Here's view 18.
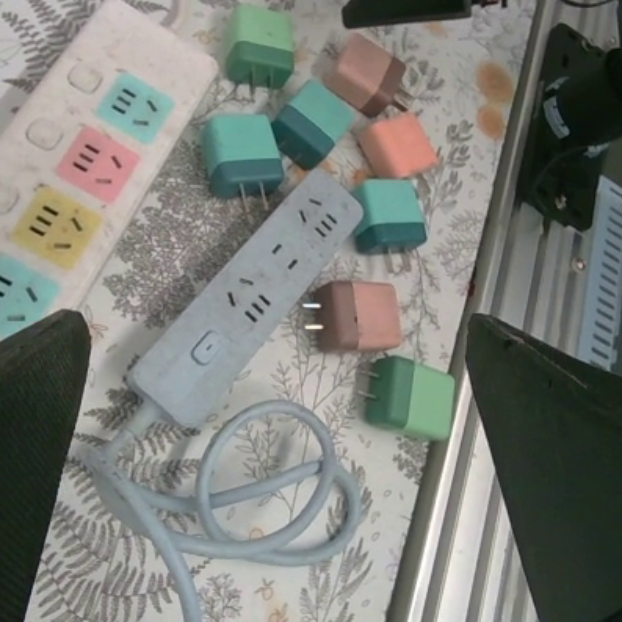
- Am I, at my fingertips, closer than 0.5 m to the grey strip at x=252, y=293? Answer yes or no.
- Yes
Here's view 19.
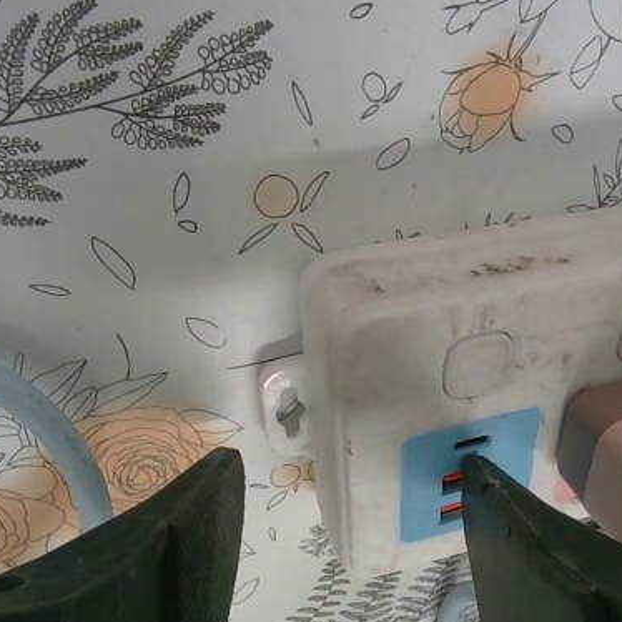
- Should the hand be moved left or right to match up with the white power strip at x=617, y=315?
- Right
